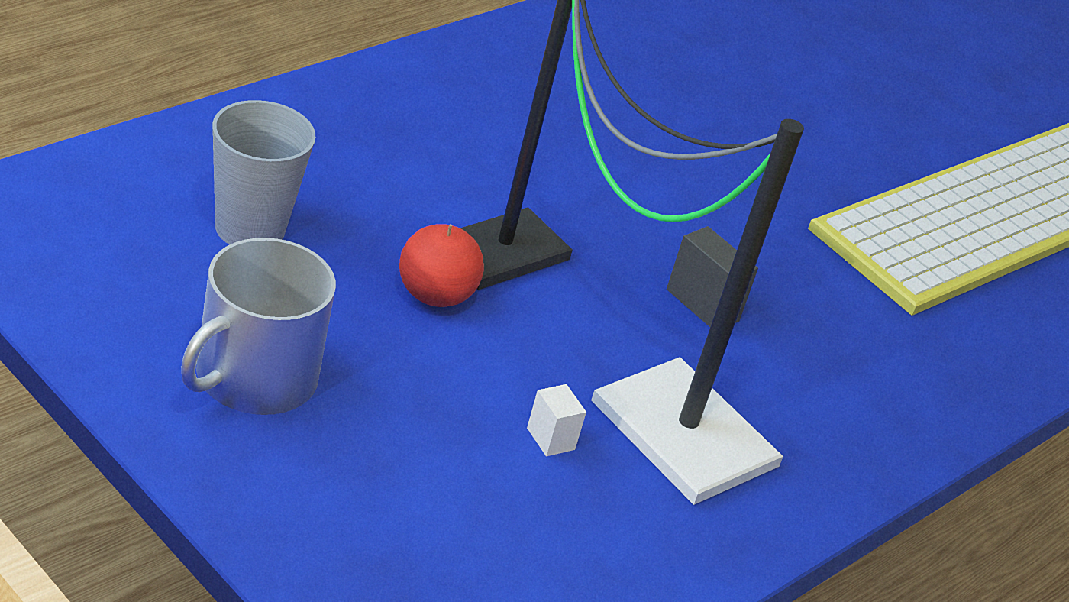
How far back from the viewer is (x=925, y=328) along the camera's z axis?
5.538ft

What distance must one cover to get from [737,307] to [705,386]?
0.078m

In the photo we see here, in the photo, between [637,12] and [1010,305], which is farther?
[637,12]

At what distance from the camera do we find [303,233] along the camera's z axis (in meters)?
1.614

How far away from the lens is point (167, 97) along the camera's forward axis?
279.0 centimetres

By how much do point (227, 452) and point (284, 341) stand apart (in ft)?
0.295

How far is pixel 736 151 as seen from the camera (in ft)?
4.545

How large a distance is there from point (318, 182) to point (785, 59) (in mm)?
556

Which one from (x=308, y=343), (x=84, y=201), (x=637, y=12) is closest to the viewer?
(x=308, y=343)

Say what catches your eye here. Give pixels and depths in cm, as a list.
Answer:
- cup (257, 182): 152.8 cm
- block (556, 419): 144.8 cm

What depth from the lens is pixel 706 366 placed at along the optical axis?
1.466 metres

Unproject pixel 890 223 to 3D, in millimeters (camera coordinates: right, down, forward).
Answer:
(319, -70, 1769)

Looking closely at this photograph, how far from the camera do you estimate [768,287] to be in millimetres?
1687

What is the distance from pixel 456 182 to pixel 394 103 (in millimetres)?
121

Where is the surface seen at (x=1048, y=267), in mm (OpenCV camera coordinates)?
(469, -31, 1798)

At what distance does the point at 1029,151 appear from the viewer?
191.3 centimetres

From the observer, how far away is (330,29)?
9.876 feet

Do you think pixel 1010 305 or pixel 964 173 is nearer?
pixel 1010 305
